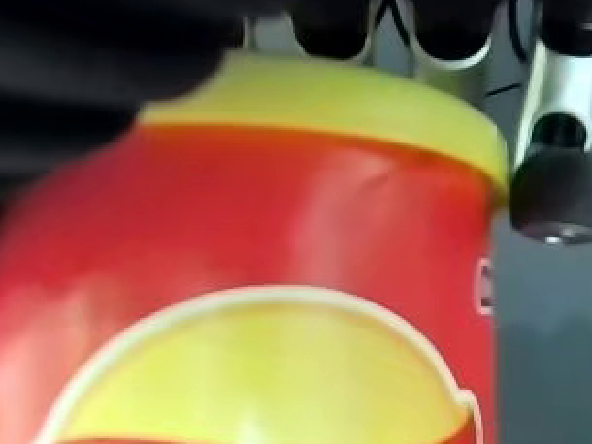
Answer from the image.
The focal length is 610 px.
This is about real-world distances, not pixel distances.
The distance separating pixel <144, 256> and pixel <272, 128> is roughly 2 centimeters.
Going straight from pixel <303, 222> to pixel <459, 165> covers 2 centimeters.
Comparing how far pixel <466, 74> and pixel <406, 109> are from the camera, the farther is pixel <466, 74>.
The range from the camera to pixel <272, 128> is 7 centimeters.
The distance between the lens and pixel <459, 165> is 7 centimeters.
In camera coordinates, pixel <144, 256> has a depth of 7 centimeters.
The distance from the camera to pixel <303, 222> is 6 centimeters.
